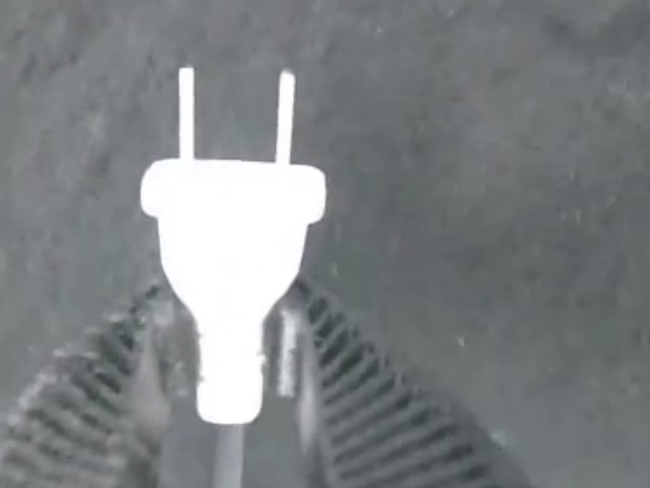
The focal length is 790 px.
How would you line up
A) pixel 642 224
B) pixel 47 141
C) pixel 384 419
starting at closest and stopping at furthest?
pixel 384 419
pixel 47 141
pixel 642 224

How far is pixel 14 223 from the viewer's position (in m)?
0.151

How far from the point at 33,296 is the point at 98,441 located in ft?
0.238

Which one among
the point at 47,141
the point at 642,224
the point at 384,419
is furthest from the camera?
the point at 642,224

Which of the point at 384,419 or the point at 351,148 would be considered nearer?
the point at 384,419

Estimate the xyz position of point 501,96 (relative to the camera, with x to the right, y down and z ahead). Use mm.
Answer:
(35, -29, 157)

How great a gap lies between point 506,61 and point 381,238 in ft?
0.140

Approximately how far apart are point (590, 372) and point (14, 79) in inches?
5.25

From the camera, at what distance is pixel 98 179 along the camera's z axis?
15.1cm

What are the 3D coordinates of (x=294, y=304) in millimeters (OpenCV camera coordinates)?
(-5, 9, 120)

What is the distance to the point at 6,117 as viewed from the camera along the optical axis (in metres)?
0.145

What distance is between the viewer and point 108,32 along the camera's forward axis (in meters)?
0.143

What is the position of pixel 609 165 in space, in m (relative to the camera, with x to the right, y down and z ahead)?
(0.058, -0.016, 0.164)

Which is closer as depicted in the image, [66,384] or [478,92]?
[66,384]

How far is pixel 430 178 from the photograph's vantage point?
0.160 meters

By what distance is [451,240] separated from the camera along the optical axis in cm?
16.4

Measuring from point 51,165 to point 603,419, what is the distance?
13.0cm

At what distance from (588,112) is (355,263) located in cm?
5.6

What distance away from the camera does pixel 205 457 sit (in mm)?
171

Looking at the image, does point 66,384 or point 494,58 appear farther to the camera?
point 494,58

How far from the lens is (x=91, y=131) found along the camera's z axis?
0.148 metres

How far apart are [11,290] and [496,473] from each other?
10.5cm

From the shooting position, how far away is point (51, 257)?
0.504ft
